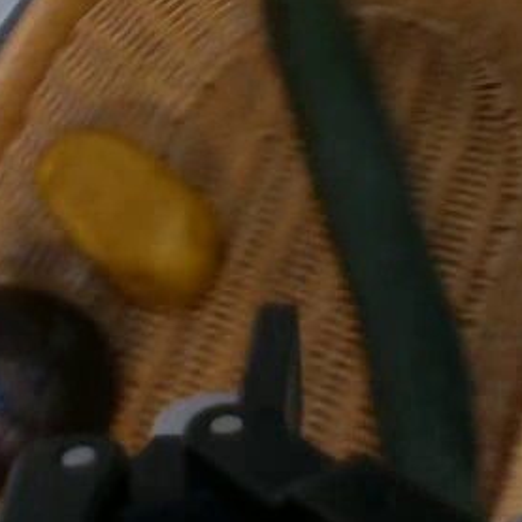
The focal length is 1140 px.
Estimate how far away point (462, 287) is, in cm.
46.1
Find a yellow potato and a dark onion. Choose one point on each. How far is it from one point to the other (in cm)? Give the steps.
Yellow potato: pixel (127, 215), depth ≈ 45.5 cm
Dark onion: pixel (4, 383), depth ≈ 42.1 cm
Gap across the image ≈ 7.0 cm
Depth gap = 45.5 − 42.1 = 3.4 cm
Straight-line distance = √(gap across the image² + depth gap²) = √(7.0² + 3.4²) = 7.8 cm
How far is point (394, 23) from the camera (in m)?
0.53
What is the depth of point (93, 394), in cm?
43.8
